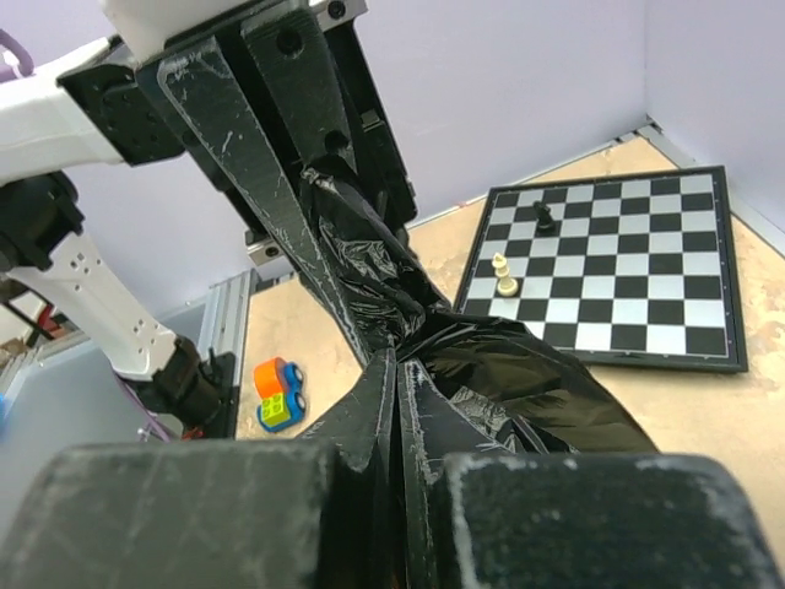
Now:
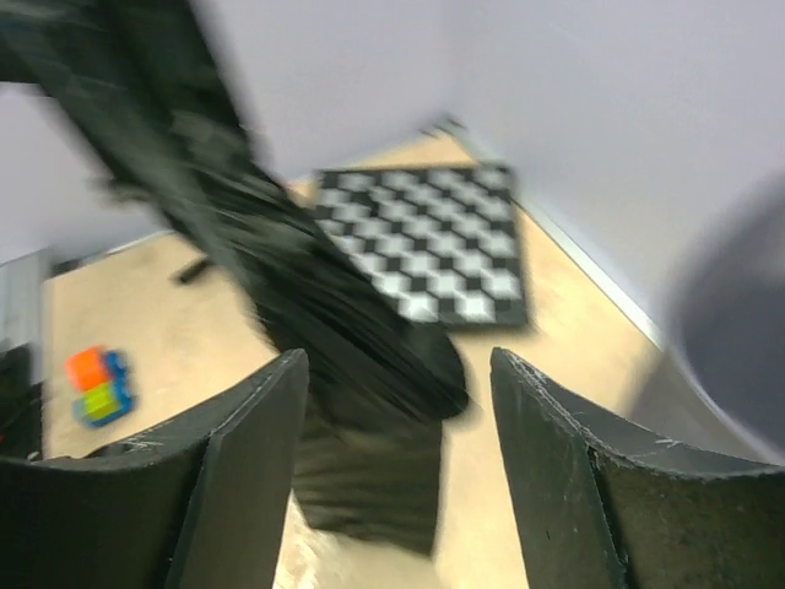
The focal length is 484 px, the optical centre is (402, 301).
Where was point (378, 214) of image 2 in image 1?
[557, 233]
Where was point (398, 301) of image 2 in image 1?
[576, 333]
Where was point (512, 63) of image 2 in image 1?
[732, 42]
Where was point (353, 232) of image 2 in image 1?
[529, 253]
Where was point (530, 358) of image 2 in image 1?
[750, 416]
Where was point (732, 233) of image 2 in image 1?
out of view
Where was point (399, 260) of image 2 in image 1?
[579, 285]
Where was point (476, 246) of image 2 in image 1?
[675, 269]
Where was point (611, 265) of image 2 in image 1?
out of view
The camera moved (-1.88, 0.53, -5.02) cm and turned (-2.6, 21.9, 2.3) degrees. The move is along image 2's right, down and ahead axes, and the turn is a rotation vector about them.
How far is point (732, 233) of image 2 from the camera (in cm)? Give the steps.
Match in image 1: out of view, so can't triangulate
Depth by eye ≈ 30.1 cm
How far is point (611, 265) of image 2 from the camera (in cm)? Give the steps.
Match in image 1: out of view, so can't triangulate
Depth by eye ≈ 64.8 cm
